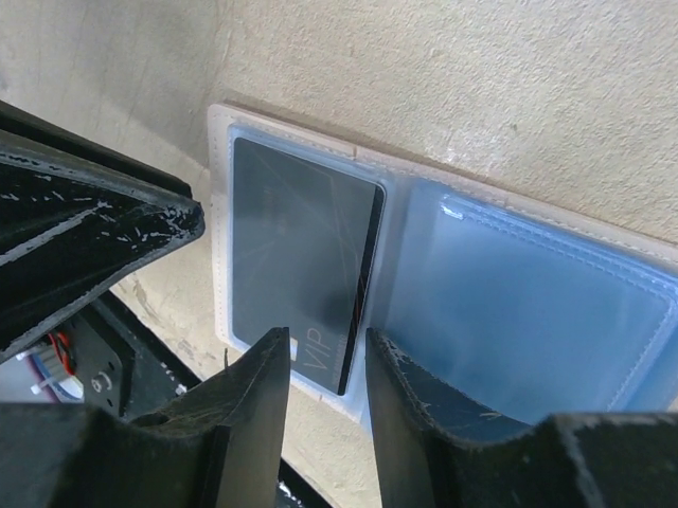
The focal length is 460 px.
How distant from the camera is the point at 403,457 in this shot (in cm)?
7.1

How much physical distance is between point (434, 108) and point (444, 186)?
2.0 cm

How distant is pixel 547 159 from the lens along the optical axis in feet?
0.348

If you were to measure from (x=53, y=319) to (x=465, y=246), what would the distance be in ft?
0.370

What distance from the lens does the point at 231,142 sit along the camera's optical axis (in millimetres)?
159

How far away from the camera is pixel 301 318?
166 mm

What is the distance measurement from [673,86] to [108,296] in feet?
0.918

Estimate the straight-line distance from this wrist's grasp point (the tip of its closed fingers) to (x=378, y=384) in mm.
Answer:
42

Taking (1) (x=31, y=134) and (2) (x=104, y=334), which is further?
(2) (x=104, y=334)

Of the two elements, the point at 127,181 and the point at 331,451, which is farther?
the point at 331,451

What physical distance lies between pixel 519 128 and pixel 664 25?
0.102 feet

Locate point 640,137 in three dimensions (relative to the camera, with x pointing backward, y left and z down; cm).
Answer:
(-9.5, -6.2, -2.4)

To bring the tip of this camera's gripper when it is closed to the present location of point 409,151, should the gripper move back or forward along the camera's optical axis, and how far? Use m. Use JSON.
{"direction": "back", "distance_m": 0.022}

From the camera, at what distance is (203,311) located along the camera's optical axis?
8.45 inches

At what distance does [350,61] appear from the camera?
0.413ft

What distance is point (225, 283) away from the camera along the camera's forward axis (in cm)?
18.8

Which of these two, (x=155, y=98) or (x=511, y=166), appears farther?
(x=155, y=98)

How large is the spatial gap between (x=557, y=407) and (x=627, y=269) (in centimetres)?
4.2

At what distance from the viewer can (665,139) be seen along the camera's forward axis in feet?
0.303

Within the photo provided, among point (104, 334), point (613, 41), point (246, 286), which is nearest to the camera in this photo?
point (613, 41)

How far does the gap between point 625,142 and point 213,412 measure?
9.7 cm

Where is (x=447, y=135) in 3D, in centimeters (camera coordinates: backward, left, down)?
(-11.8, -2.8, -3.0)

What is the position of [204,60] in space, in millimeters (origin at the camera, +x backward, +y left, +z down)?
(-157, 46, -66)

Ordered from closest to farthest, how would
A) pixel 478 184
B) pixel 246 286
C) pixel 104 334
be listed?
pixel 478 184, pixel 246 286, pixel 104 334

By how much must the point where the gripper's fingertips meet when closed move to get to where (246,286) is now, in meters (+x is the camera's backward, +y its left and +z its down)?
(-0.030, 0.032, -0.016)

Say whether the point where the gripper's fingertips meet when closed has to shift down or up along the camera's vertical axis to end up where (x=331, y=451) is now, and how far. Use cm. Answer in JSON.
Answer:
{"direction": "down", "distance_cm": 5.7}

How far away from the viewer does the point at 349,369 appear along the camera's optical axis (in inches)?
6.45
